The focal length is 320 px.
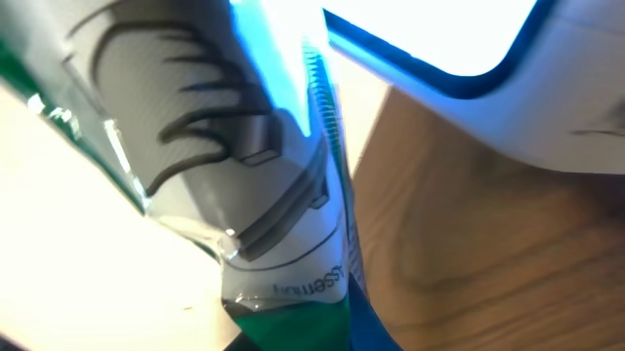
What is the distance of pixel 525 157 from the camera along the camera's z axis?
0.284 feet

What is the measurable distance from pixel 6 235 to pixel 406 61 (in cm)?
33.7

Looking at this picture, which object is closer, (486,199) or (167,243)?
(486,199)

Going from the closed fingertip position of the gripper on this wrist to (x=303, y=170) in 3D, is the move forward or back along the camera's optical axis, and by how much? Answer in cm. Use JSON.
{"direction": "back", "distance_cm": 1.9}

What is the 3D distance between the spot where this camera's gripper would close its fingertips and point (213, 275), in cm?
33.2

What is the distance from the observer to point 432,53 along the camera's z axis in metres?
0.092

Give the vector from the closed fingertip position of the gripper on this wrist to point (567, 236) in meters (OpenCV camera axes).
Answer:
(0.103, -0.009, 0.032)

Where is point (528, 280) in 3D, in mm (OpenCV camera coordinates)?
(98, 48, 144)

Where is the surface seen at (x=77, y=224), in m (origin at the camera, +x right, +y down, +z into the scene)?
(-0.202, 0.042, 0.267)

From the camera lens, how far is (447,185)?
0.613 ft

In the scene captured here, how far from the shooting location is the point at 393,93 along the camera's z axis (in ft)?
0.758

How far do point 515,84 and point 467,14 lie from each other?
2.2cm

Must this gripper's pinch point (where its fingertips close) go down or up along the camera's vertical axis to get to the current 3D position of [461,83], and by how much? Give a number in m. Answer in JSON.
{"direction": "up", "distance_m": 0.059}

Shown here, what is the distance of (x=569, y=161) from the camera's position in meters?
0.085

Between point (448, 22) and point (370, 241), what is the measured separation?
21.9cm

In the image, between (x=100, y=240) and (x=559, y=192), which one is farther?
(x=100, y=240)

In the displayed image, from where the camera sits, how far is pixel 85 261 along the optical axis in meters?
0.304

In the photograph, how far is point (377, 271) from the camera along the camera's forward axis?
27.2 centimetres

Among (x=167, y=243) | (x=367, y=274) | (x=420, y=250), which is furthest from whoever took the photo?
(x=167, y=243)

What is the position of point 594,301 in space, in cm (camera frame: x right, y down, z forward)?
(10.6, 4.8, 12.0)

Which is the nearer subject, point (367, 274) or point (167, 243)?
point (367, 274)

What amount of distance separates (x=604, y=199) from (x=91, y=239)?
354 mm

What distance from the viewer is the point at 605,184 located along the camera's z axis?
0.372 feet

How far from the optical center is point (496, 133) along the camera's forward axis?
0.086 m

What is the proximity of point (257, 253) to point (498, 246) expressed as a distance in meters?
0.135

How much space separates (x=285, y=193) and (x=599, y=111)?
7.6 cm

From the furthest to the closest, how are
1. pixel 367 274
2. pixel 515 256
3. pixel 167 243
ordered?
pixel 167 243, pixel 367 274, pixel 515 256
